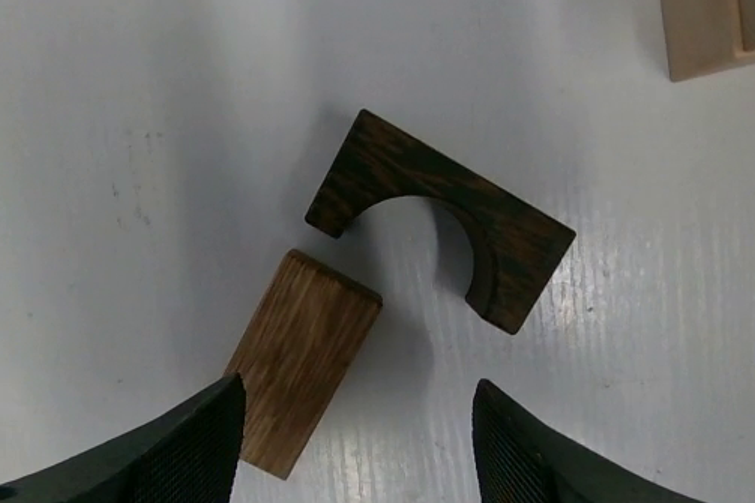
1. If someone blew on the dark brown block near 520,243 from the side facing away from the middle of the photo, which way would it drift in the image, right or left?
left
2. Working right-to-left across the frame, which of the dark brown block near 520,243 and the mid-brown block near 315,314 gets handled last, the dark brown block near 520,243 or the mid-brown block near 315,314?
the mid-brown block
